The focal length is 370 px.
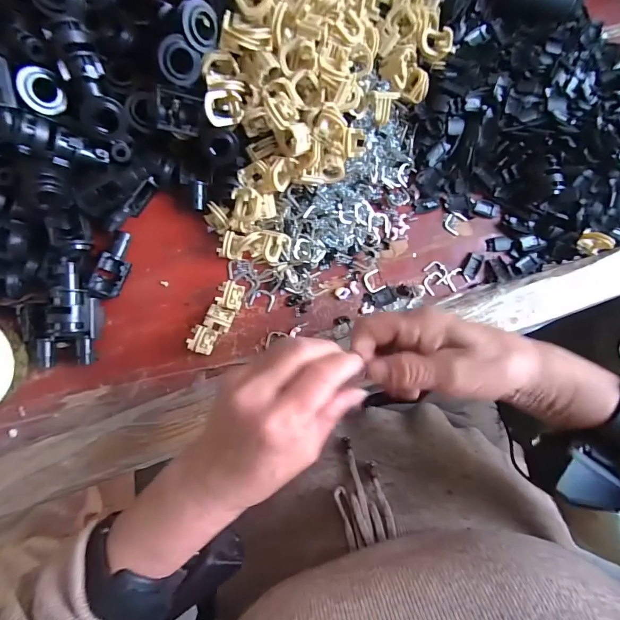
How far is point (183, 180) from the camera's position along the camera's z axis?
29.1 cm

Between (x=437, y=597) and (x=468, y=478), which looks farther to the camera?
(x=468, y=478)

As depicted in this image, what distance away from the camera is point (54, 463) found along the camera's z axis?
273mm

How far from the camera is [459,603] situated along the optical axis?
17.6cm

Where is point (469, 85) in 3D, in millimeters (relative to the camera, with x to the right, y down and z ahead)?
(133, -188, 306)

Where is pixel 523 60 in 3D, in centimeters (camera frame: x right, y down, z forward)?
(18.3, -21.4, 31.5)

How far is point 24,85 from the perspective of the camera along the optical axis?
0.231 metres

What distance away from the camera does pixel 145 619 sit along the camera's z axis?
20.8 cm

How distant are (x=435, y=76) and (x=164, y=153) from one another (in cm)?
23.3

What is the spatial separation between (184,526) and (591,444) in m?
0.260

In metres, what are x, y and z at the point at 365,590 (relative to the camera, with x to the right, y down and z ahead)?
(0.029, 0.145, 0.189)

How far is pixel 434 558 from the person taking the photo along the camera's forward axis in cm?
20.1

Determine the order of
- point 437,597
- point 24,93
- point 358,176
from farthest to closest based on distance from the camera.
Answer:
point 358,176
point 24,93
point 437,597

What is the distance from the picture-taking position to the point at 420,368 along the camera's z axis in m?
0.216

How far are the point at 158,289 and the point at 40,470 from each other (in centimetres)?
15.8

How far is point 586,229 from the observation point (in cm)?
33.3

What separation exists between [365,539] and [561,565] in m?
0.116

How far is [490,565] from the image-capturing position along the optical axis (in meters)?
0.190

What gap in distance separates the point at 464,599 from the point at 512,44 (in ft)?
1.368

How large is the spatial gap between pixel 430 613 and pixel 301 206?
27.7 centimetres

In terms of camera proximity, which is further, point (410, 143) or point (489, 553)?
point (410, 143)

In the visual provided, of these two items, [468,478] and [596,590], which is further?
[468,478]

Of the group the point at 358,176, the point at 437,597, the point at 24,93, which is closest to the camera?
the point at 437,597
